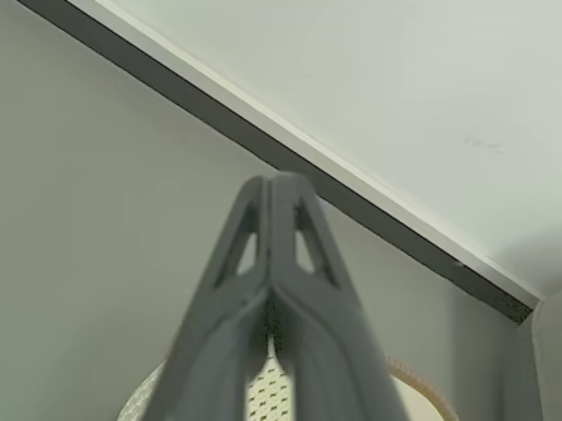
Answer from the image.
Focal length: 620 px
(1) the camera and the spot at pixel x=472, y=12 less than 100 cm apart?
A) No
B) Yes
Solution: B
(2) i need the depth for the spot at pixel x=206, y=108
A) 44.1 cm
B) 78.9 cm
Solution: B
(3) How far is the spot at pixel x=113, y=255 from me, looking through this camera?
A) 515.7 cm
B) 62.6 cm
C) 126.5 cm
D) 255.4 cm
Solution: B
